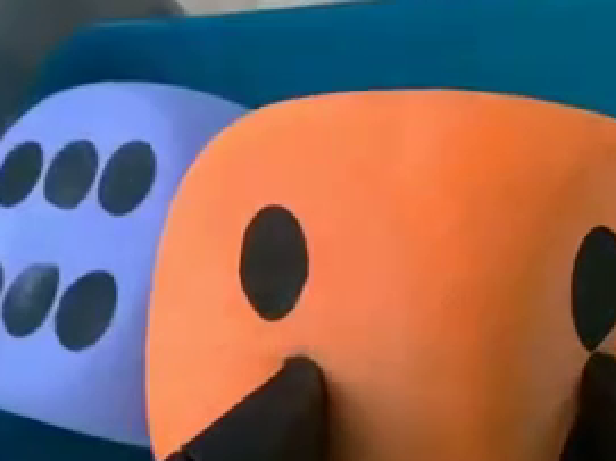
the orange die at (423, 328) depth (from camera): 90 mm
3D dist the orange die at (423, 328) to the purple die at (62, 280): 97 mm
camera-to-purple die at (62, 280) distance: 161 mm
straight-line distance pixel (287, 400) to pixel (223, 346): 26 mm
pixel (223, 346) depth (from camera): 112 mm
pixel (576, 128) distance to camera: 99 mm
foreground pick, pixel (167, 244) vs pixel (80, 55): Pixel (167, 244)
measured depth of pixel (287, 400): 88 mm
